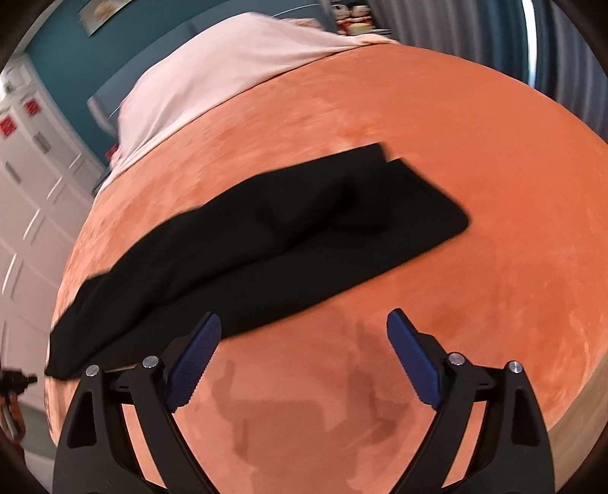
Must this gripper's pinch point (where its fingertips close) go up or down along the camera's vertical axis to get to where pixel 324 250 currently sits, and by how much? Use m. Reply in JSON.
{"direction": "up", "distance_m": 0.035}

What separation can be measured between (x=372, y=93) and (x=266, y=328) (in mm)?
477

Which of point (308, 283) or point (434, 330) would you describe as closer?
point (434, 330)

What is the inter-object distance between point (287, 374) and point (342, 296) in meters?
0.083

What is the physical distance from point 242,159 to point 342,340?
34.2cm

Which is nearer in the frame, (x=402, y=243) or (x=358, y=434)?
(x=358, y=434)

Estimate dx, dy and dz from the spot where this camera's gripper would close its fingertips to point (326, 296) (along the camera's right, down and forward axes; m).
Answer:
(0.022, 0.004, 0.066)

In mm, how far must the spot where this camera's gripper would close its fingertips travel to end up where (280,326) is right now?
82

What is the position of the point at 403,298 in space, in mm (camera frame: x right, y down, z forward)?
(84, 40, 173)

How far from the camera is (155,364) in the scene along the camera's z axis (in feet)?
0.224

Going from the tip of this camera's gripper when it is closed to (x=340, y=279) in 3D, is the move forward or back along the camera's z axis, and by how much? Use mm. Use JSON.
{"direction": "forward", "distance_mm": 70}

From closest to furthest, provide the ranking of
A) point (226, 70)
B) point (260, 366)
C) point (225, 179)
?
point (260, 366) < point (225, 179) < point (226, 70)

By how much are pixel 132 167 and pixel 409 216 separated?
108.9 centimetres

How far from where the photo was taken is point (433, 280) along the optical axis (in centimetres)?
17.1

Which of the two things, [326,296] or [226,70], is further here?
[226,70]

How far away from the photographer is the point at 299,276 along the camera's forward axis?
0.212 metres

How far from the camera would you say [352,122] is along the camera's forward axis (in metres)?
0.339

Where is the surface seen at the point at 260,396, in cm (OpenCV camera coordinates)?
(-3.5, 12.8, 17.0)

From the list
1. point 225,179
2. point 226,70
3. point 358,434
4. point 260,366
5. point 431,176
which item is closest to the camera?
point 358,434

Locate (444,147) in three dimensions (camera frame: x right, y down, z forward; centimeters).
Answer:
(19.3, -13.7, 24.4)

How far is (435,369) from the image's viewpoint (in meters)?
0.067

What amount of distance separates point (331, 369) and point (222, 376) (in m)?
0.108

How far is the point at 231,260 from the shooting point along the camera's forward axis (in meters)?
0.240

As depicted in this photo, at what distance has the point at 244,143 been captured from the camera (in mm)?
423

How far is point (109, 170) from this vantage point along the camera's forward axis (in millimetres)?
1335

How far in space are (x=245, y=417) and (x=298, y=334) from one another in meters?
0.094

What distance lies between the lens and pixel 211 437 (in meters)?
0.155
